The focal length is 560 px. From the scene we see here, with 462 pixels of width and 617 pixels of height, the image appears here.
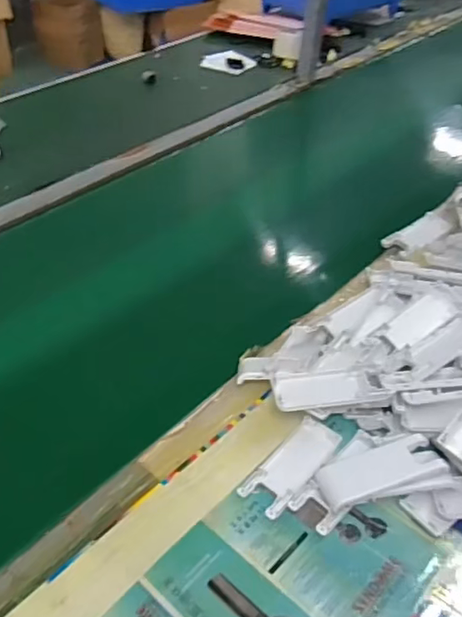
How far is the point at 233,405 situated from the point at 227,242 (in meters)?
0.410

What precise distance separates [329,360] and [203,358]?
1.084ft

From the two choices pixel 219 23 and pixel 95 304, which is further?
pixel 219 23

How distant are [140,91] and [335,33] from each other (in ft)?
1.779

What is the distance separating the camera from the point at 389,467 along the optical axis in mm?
455

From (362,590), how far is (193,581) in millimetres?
128

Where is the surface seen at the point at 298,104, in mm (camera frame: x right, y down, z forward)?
(134, -403, 1180)

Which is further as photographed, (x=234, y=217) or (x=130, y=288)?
(x=234, y=217)

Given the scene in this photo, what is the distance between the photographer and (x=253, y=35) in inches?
51.99

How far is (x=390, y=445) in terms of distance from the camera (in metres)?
0.475

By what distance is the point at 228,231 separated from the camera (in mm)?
902

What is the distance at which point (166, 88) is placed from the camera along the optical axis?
3.709ft

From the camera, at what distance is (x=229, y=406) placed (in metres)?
0.529

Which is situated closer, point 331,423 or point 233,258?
point 331,423

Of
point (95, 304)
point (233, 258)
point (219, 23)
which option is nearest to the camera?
point (95, 304)

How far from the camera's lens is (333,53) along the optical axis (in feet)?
4.172

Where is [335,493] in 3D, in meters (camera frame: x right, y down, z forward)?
(0.086, 0.153, 0.447)

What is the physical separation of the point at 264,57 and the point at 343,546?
105.8cm

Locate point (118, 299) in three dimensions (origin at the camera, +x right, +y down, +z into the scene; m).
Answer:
(-0.150, -0.010, 0.738)

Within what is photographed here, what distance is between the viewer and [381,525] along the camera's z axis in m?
0.446

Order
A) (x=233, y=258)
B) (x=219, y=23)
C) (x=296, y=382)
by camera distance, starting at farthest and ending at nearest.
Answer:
(x=219, y=23) → (x=233, y=258) → (x=296, y=382)

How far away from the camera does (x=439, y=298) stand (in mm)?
575

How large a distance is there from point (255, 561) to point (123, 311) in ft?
1.353
